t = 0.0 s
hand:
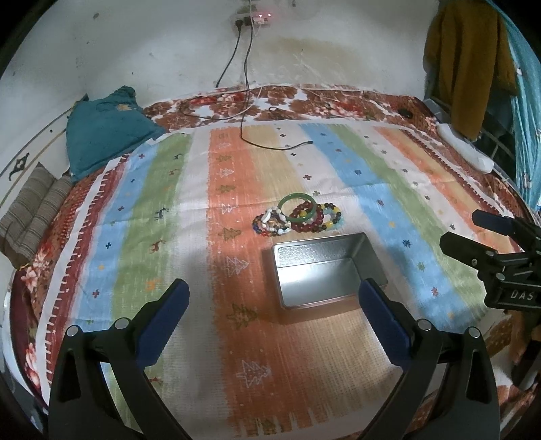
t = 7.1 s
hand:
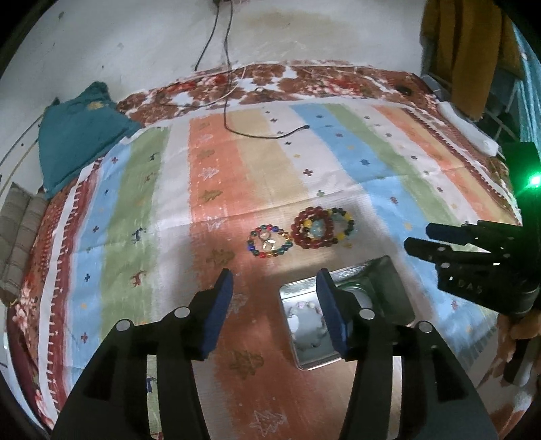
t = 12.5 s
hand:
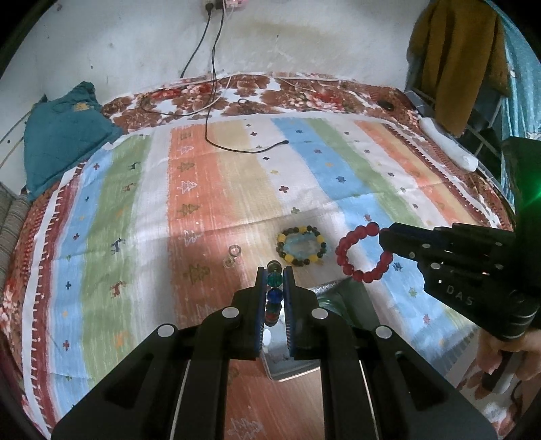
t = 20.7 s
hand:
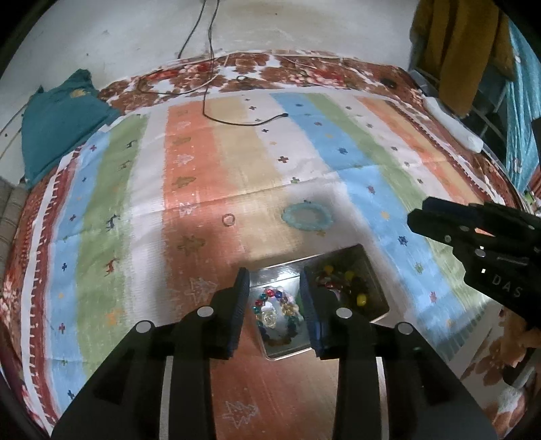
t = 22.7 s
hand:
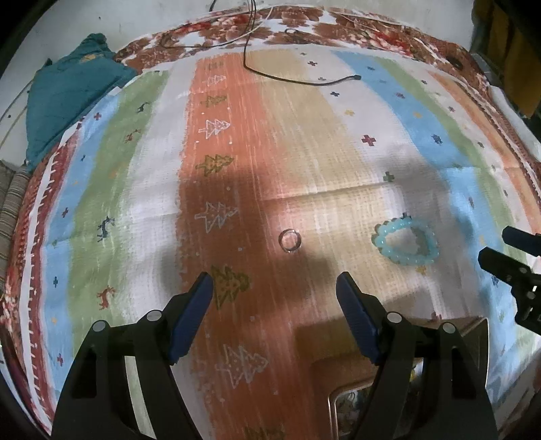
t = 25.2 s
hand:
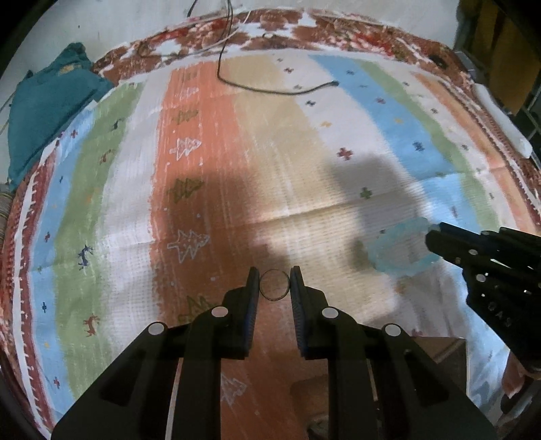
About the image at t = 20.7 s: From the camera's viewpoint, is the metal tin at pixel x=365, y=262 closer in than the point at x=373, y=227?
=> Yes.
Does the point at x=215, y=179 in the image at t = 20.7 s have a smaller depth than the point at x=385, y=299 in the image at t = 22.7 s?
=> No.
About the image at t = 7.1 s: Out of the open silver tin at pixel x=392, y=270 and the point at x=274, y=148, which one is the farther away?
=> The point at x=274, y=148.
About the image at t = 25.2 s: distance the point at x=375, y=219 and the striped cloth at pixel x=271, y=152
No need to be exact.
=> Around 5 inches.
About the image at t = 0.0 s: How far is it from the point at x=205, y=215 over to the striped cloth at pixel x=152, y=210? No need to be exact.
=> Around 5 inches.
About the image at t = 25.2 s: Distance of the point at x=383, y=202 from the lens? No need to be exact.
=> Around 8 inches.
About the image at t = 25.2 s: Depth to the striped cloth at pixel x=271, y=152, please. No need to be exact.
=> Around 9 inches.
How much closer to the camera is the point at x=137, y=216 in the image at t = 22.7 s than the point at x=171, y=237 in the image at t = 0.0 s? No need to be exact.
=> 6 inches.
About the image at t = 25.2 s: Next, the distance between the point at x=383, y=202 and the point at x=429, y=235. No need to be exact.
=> Around 3 inches.
